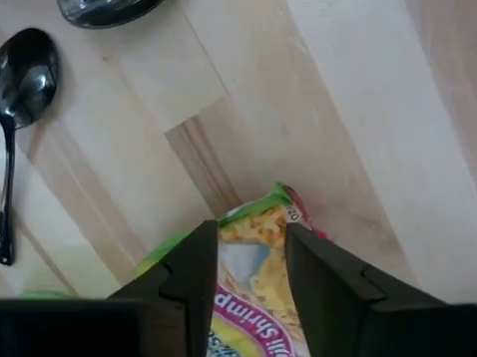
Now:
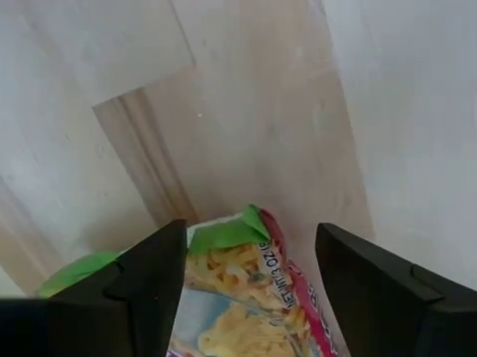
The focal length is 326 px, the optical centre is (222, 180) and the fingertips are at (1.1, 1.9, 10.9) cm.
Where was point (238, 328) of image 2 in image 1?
[277, 271]
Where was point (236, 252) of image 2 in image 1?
[269, 213]
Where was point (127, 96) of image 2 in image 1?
[187, 122]
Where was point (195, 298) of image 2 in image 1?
[243, 250]
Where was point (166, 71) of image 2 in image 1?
[210, 102]
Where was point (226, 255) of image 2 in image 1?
[263, 216]
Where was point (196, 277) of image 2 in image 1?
[244, 235]
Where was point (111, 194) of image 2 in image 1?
[179, 195]
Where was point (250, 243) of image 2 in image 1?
[278, 205]
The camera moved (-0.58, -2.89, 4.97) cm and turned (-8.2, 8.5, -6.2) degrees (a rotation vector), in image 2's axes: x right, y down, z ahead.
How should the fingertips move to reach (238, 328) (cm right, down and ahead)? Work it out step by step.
In image 1: (277, 271)
Lens distortion: small
Without the rotation = (277, 271) rotated by (8.2, -8.5, 6.2) degrees = (220, 224)
Disparity in y = 224 - 328 = -104 px
Pixels from centre = 224 - 180 = 44 px
Depth = (focal length × move down - pixels from centre × move ahead) / disparity = (326 × (-2.89) - 44 × 4.97) / (-104) = (-942.14 - 218.68) / (-104) = -1160.82 / (-104) = 11.2 cm
Right of the camera = (x - centre x) × depth / focal length = (238 - 222) × 11.2 / 326 = 0.5 cm
Down from the camera = (y - centre y) × depth / focal length = (328 - 180) × 11.2 / 326 = 5.1 cm
From the fingertips = (right, down, depth) - fingertips = (0.5, 5.1, 11.2) - (1.1, 1.9, 10.9) = (-0.6, 3.2, 0.3) cm
Would closing now pinch that exact spot? no
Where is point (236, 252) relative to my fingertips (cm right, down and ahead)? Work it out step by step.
In image 1: (269, 213)
Lens distortion: small
Without the rotation = (269, 213) rotated by (8.2, -8.5, 6.2) degrees = (219, 168)
Disparity in y = 168 - 252 = -84 px
Pixels from centre = 168 - 180 = -12 px
Depth = (focal length × move down - pixels from centre × move ahead) / disparity = (326 × (-2.89) - (-12) × 4.97) / (-84) = (-942.14 - (-59.64)) / (-84) = -882.5 / (-84) = 10.5 cm
Right of the camera = (x - centre x) × depth / focal length = (236 - 222) × 10.5 / 326 = 0.5 cm
Down from the camera = (y - centre y) × depth / focal length = (252 - 180) × 10.5 / 326 = 2.3 cm
From the fingertips = (right, down, depth) - fingertips = (0.5, 2.3, 10.5) - (1.1, 1.9, 10.9) = (-0.6, 0.4, -0.4) cm
Would closing now pinch that exact spot? yes
